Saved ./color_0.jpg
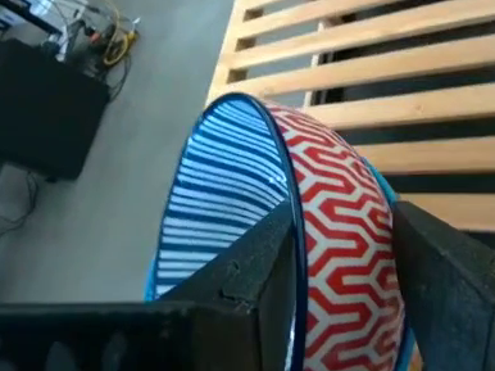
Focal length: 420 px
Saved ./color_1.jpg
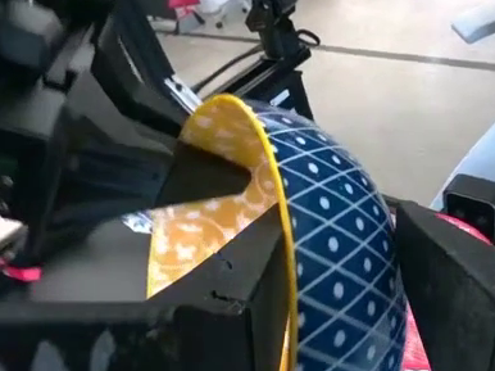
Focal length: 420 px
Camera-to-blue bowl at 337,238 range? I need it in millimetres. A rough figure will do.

91

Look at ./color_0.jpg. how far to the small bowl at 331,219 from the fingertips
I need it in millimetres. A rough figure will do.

15

